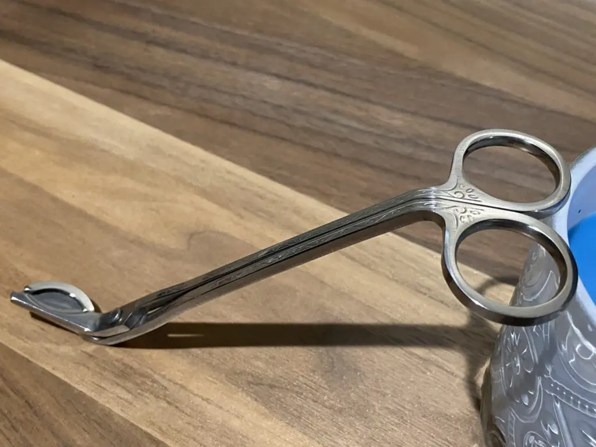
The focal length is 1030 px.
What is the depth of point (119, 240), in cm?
39.3
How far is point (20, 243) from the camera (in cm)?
39.0
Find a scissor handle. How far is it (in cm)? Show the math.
Pixel: (510, 222)
Opposite edges: (490, 129), (522, 324)
Size in pixels = sqrt((522 - 490)^2 + (324 - 129)^2) = 198 px
Actual size ≈ 5.5 cm
Distance = focal length * actual size / size in pixels = 1030 * 5.5 / 198 = 28.6 cm
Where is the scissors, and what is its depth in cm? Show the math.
Pixel: (340, 233)
Opposite edges: (10, 300), (566, 200)
Size in pixels = sqrt((566 - 10)^2 + (300 - 200)^2) = 565 px
Actual size ≈ 16.6 cm
Distance = focal length * actual size / size in pixels = 1030 * 16.6 / 565 = 30.3 cm
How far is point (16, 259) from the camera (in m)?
0.39
